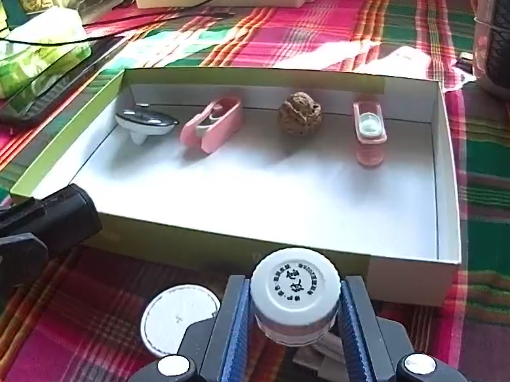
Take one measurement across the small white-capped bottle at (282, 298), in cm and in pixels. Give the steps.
Actual span ≈ 2.5 cm
Edge pixels: (251, 298), (339, 298)
Span in the image = 339 − 251 = 88 px
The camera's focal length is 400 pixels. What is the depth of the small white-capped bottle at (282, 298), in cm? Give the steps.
Distance from the camera = focal length × actual span / span in the image = 400 × 2.5 / 88 = 11.4 cm
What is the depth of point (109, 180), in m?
0.250
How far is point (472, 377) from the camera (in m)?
0.148
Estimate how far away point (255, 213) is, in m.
0.224
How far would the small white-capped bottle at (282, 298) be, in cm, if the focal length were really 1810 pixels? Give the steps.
Distance from the camera = focal length × actual span / span in the image = 1810 × 2.5 / 88 = 51.4 cm
